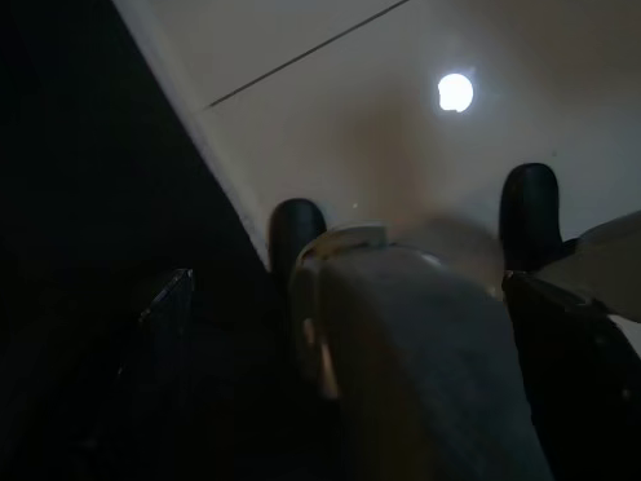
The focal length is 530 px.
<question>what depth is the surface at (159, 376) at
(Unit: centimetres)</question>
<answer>about 9.2 cm</answer>
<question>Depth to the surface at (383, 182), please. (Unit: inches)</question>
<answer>about 24.0 in</answer>
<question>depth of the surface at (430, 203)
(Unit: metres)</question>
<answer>about 0.621 m</answer>
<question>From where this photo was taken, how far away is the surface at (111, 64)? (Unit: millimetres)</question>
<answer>about 531 mm</answer>
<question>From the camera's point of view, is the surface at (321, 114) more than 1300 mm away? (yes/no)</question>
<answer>no</answer>
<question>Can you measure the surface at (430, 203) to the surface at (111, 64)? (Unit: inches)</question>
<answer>about 14.9 in</answer>
